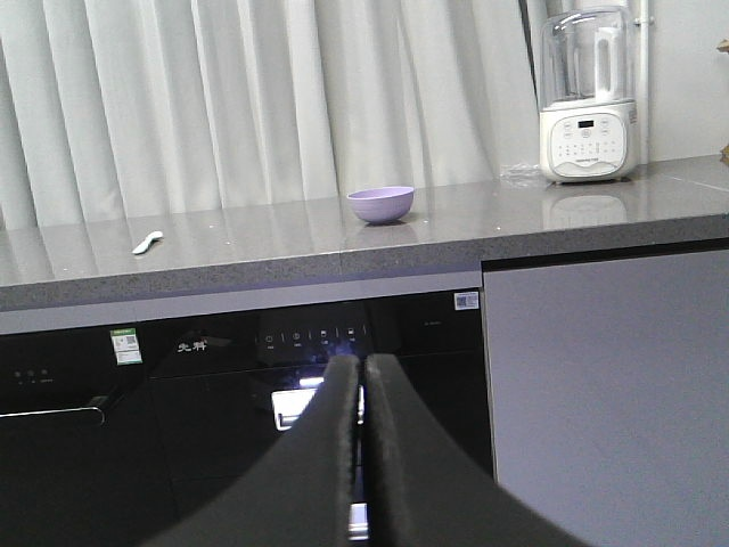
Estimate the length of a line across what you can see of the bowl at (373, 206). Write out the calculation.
True size ≈ 11.2 cm
Opposite edges: (352, 209), (411, 201)
Size in the image = sqrt((411 - 352)^2 + (209 - 201)^2) = 60 px
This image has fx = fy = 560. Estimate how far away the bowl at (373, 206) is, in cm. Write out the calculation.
Distance from the camera = focal length * true size / size in the image = 560 * 11.2 / 60 = 104.5 cm
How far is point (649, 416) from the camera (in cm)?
97.9
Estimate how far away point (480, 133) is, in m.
1.485
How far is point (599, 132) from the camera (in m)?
1.198
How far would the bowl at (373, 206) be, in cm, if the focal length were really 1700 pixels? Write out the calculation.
Distance from the camera = focal length * true size / size in the image = 1700 * 11.2 / 60 = 317.3 cm
